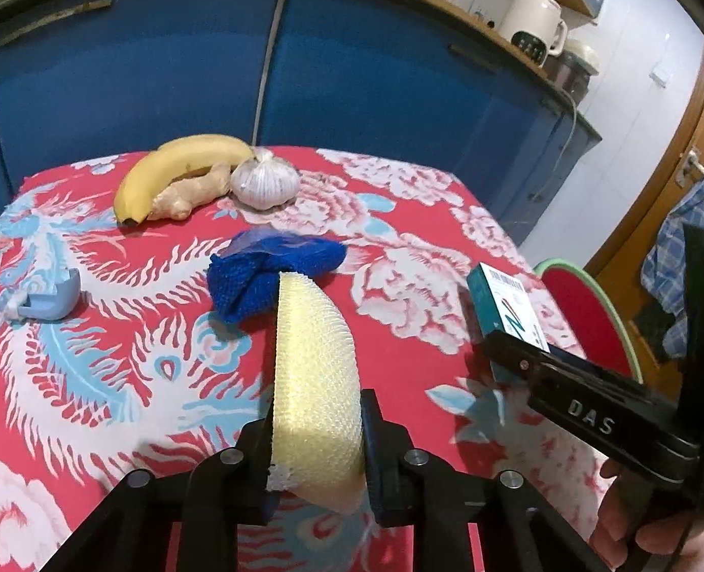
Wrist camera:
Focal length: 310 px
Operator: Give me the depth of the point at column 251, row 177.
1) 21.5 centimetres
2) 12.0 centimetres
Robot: 1)
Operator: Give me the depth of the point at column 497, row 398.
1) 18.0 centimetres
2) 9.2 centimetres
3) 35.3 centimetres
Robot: 1)
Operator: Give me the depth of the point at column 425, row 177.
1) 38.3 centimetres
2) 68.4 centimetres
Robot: 1)
